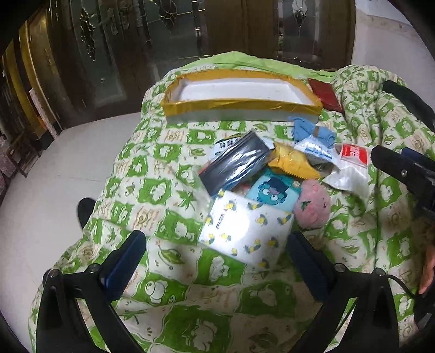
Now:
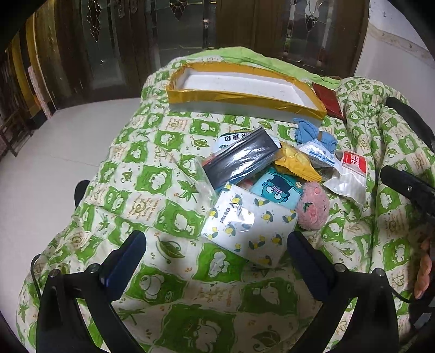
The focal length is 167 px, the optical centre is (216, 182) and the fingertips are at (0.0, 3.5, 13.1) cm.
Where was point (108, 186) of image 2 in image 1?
[113, 200]
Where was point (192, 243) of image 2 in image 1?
[190, 250]
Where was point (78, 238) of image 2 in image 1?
[89, 251]
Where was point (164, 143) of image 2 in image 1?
[163, 155]
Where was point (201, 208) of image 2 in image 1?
[199, 215]
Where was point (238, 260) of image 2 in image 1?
[236, 264]
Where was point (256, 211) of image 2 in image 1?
[250, 215]
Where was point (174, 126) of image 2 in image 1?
[172, 138]
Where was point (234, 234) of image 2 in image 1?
[229, 239]
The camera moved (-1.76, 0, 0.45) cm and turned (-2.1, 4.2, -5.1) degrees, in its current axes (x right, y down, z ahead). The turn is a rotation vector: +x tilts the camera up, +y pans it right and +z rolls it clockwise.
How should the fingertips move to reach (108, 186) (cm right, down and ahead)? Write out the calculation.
Same point in image 1: (113, 200)
Lens distortion: large, but it mostly cancels out here
With the camera's turn undone = (113, 200) rotated by (2.1, -4.2, 5.1) degrees = (95, 184)
Disparity in x = 95 - 108 = -13 px
Pixels from centre = 95 - 216 = -121 px
Depth = (focal length * move right - pixels from centre * move ahead) / disparity = (167 * (-1.76) - (-121) * 0.45) / (-13) = (-293.92 - (-54.45)) / (-13) = -239.47 / (-13) = 18.4 cm
Right of the camera ~ -14.0 cm
Down from the camera ~ 0.5 cm
Offset = (right, down, depth) - fingertips = (-14.0, 0.5, 18.4) - (0.0, 3.5, 13.1) = (-14.0, -3.0, 5.3) cm
Would the fingertips close on that exact spot? no
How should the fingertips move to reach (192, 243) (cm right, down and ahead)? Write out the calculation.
Same point in image 1: (190, 250)
Lens distortion: small
With the camera's turn undone = (190, 250) rotated by (2.1, -4.2, 5.1) degrees = (172, 241)
Disparity in x = 172 - 192 = -20 px
Pixels from centre = 172 - 216 = -44 px
Depth = (focal length * move right - pixels from centre * move ahead) / disparity = (167 * (-1.76) - (-44) * 0.45) / (-20) = (-293.92 - (-19.8)) / (-20) = -274.12 / (-20) = 13.7 cm
Right of the camera ~ -2.1 cm
Down from the camera ~ 5.3 cm
Offset = (right, down, depth) - fingertips = (-2.1, 5.3, 13.7) - (0.0, 3.5, 13.1) = (-2.1, 1.8, 0.6) cm
Would the fingertips close on that exact spot? no
